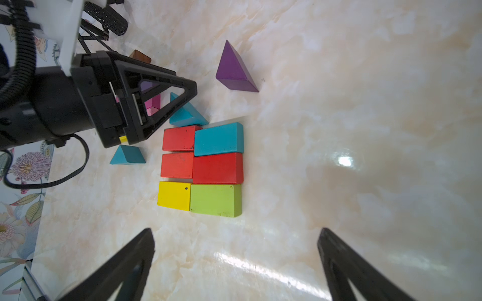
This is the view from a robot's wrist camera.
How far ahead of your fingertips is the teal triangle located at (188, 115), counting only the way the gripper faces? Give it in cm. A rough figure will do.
About 13 cm along the axis.

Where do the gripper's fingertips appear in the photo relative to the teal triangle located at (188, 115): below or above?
The gripper's fingertips appear below the teal triangle located at (188, 115) in the photo.

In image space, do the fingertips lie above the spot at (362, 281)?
Yes.

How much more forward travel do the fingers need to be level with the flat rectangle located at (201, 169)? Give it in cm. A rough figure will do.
Roughly 10 cm.

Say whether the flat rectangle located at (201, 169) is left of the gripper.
Yes.

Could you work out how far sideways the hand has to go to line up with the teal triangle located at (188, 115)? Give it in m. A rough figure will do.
From here, 0.06 m to the left.

